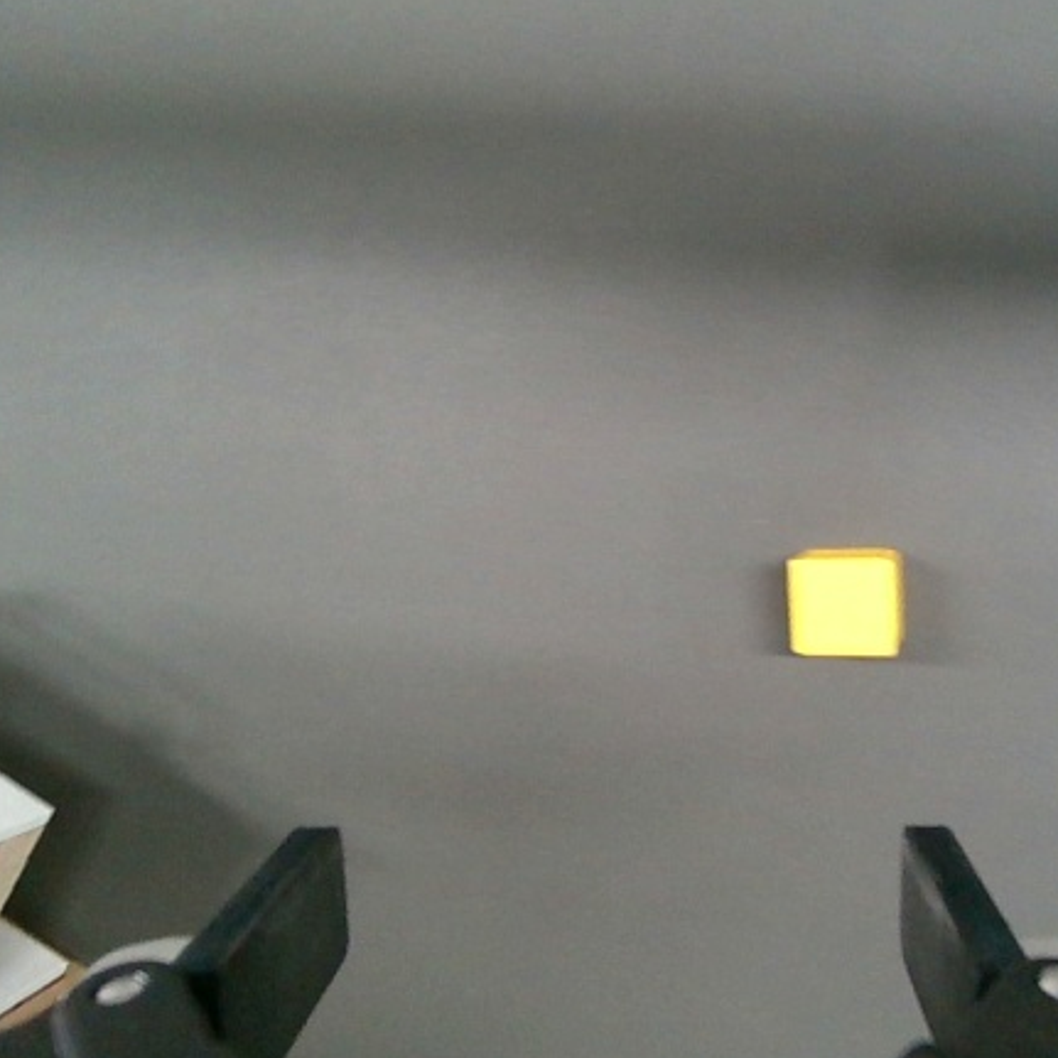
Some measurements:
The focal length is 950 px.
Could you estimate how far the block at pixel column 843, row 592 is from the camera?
48.1 cm.

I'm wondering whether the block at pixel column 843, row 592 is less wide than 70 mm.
Yep.

